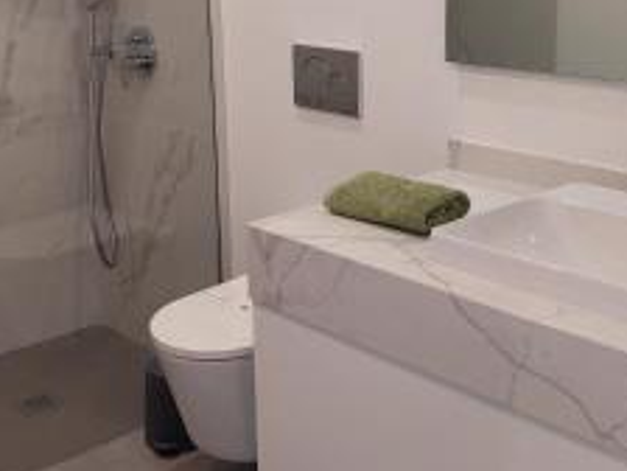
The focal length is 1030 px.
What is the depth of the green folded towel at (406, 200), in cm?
190.7
